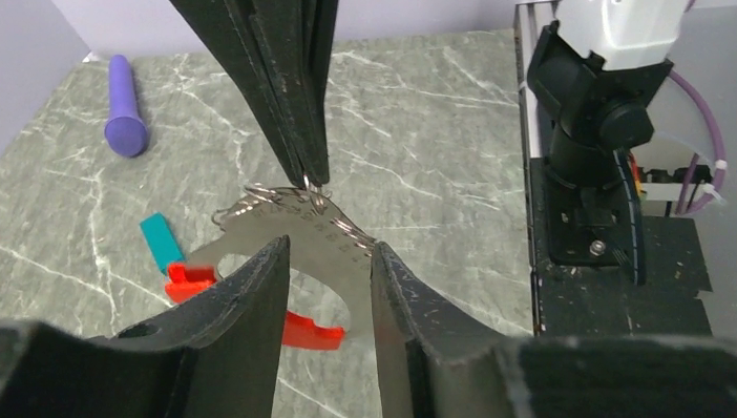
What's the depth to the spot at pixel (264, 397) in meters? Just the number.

0.101

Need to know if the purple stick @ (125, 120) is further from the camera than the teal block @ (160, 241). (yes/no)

Yes

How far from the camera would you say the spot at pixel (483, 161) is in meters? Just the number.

0.466

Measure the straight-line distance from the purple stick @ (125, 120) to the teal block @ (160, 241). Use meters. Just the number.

0.186

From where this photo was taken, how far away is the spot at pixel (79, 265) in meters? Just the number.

0.477

